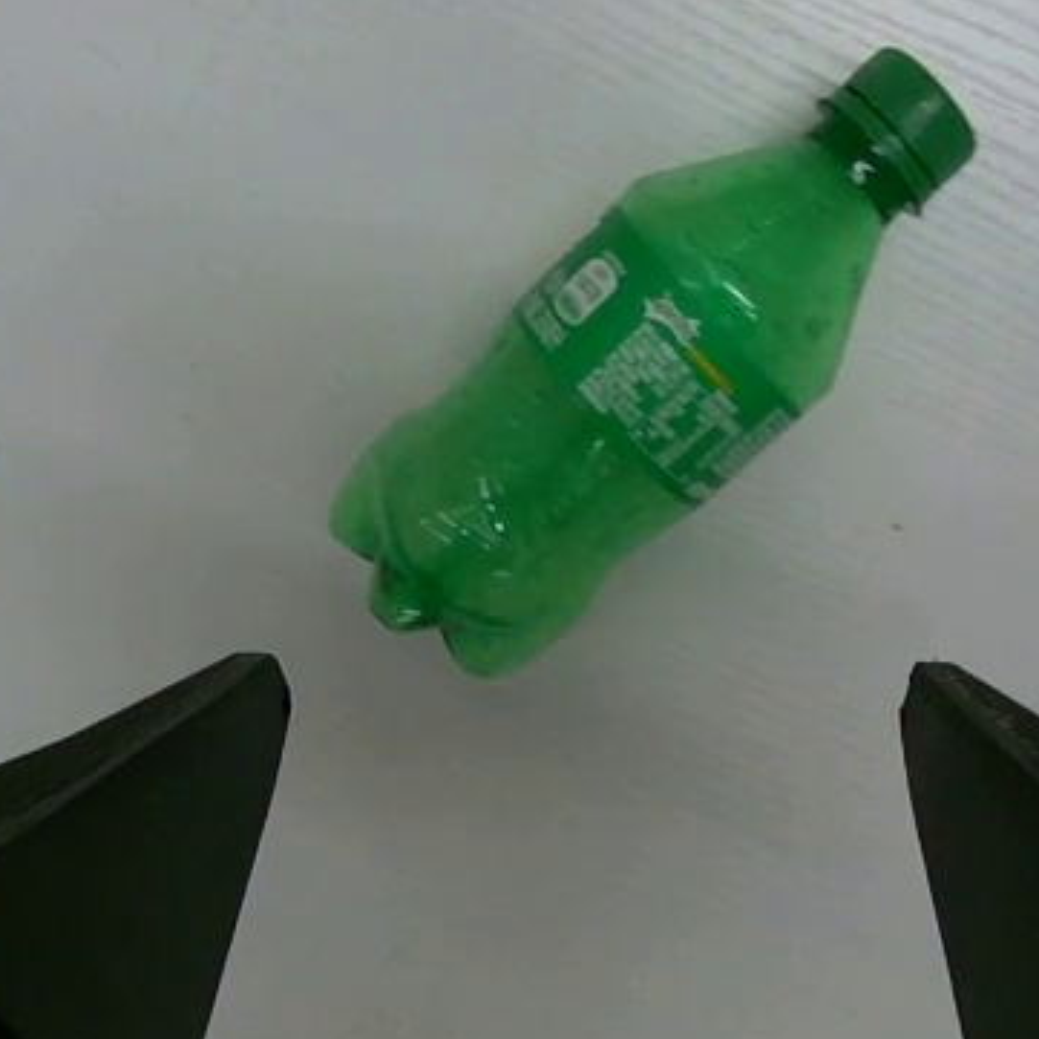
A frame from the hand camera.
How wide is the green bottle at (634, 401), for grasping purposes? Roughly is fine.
6 cm
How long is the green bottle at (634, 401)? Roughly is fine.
16 cm
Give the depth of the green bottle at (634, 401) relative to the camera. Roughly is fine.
23 cm
